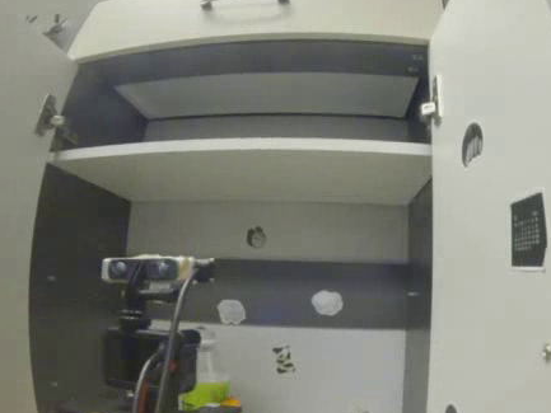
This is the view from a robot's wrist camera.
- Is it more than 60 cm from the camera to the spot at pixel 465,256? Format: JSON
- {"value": false}
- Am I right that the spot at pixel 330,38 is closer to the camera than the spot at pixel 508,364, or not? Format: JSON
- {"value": false}
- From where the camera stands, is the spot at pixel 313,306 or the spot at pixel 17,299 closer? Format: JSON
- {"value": "spot at pixel 17,299"}
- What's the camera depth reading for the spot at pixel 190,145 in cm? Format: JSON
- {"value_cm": 45.1}
